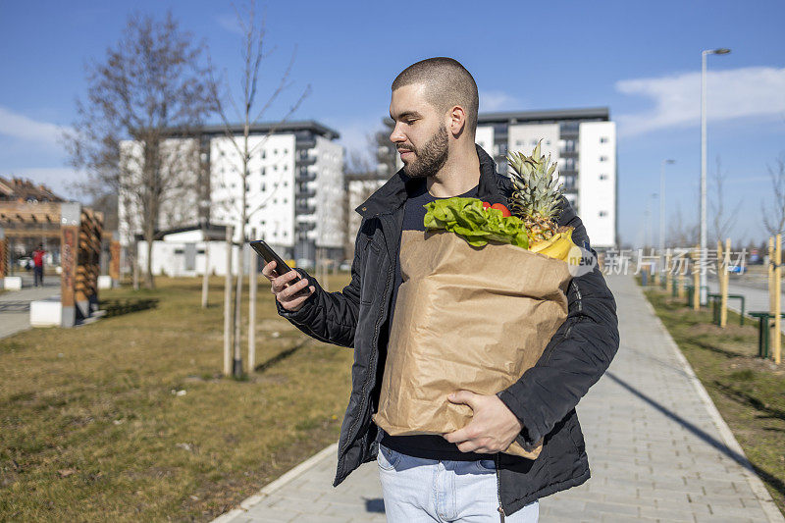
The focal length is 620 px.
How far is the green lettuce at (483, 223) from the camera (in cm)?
167.1
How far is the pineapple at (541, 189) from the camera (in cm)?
190.5
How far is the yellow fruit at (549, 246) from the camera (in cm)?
176.7
